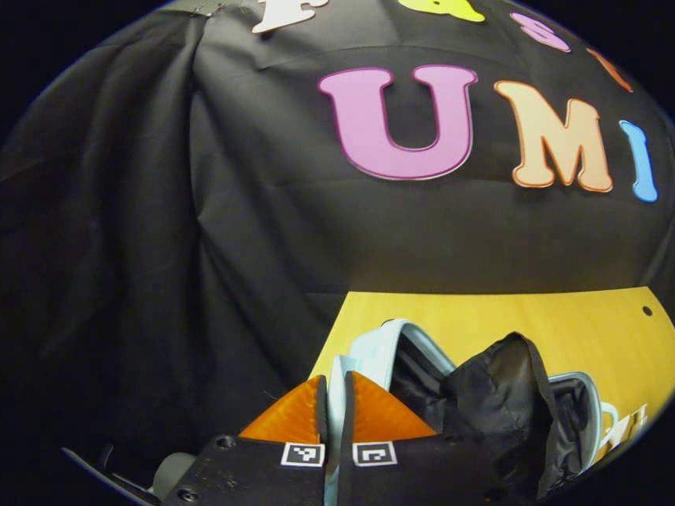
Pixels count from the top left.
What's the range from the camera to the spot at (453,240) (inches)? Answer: I'd estimate 21.0 in.
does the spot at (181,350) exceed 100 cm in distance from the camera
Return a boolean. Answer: false
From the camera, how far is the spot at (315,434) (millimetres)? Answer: It's about 73 mm away.
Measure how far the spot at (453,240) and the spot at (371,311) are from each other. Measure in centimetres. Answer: Around 27.3 cm.
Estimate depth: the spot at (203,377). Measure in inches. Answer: The depth is 23.9 in.
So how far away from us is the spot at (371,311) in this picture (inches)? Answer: Estimated at 23.0 in.
